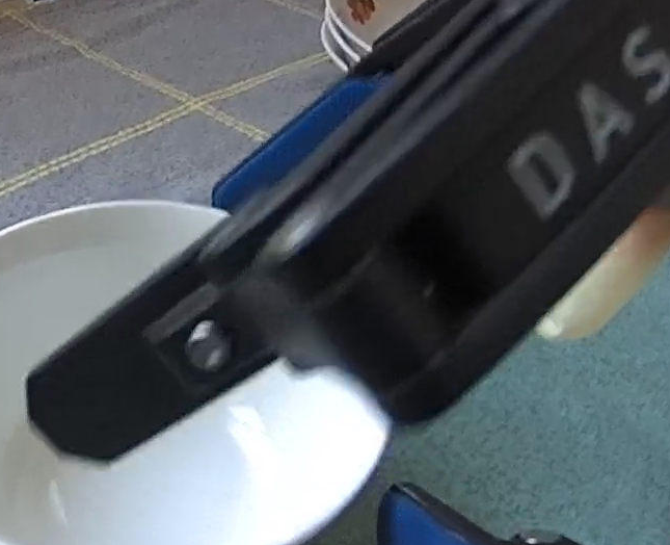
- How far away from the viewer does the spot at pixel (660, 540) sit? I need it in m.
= 0.213
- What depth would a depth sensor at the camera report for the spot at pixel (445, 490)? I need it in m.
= 0.214
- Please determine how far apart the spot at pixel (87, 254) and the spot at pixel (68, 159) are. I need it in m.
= 0.140
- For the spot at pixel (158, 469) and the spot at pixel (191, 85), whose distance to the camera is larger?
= spot at pixel (191, 85)
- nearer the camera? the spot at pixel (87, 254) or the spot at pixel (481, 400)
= spot at pixel (87, 254)
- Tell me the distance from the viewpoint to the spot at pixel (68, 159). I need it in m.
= 0.309
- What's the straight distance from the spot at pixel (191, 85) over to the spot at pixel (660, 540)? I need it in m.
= 0.291
